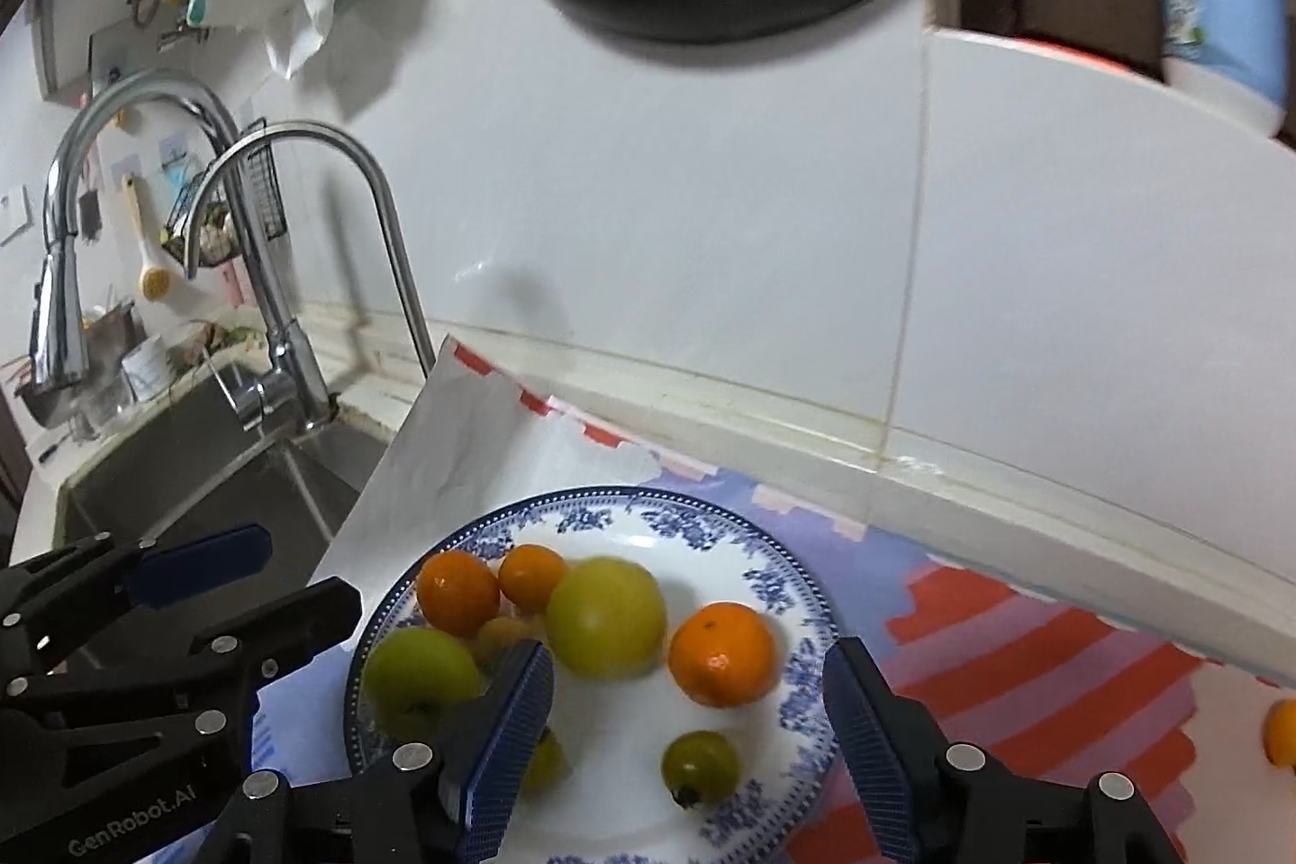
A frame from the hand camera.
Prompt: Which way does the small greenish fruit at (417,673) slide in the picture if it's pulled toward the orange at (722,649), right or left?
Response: Right

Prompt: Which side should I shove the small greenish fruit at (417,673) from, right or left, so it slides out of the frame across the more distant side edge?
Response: Left

